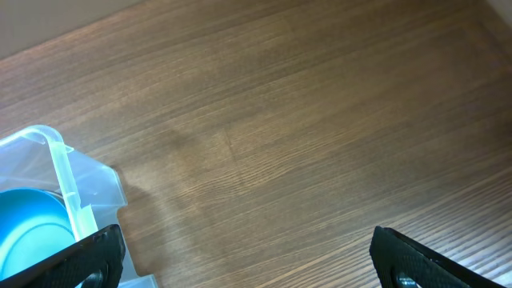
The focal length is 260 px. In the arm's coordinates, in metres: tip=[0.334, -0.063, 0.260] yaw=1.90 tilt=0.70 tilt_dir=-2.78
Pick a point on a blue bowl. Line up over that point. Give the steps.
Blue bowl: at (36, 232)
Where the gripper would land: (259, 221)
Gap right in the image ≈ -0.295 m
Gap up in the image ≈ -0.015 m
Image right, in the arm's axes = (cos(yaw), sin(yaw)) = (cos(1.90), sin(1.90)) = (-0.323, 0.946)
Image up, in the arm's axes = (-sin(yaw), cos(yaw)) = (-0.946, -0.323)
Move = gap right · image right + gap up · image up = -0.295 · (-0.323, 0.946) + (-0.015) · (-0.946, -0.323) = (0.109, -0.274) m
Goal = tip + move = (0.334, -0.063) + (0.109, -0.274) = (0.443, -0.337) m
Distance to move = √(0.109² + (-0.274)²) = 0.295 m
Lined up before the move (within 0.02 m)? 0.295 ≥ 0.02, so no
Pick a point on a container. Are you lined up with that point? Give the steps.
Container: at (43, 166)
Where the gripper would land: (259, 221)
Gap right in the image ≈ -0.262 m
Gap up in the image ≈ 0.064 m
Image right, in the arm's axes = (cos(yaw), sin(yaw)) = (cos(1.90), sin(1.90)) = (-0.323, 0.946)
Image up, in the arm's axes = (-sin(yaw), cos(yaw)) = (-0.946, -0.323)
Move = gap right · image right + gap up · image up = -0.262 · (-0.323, 0.946) + 0.064 · (-0.946, -0.323) = (0.024, -0.269) m
Goal = tip + move = (0.334, -0.063) + (0.024, -0.269) = (0.358, -0.332) m
Distance to move = √(0.024² + (-0.269)²) = 0.270 m
Lined up (within 0.02 m)? 0.270 ≥ 0.02, so no
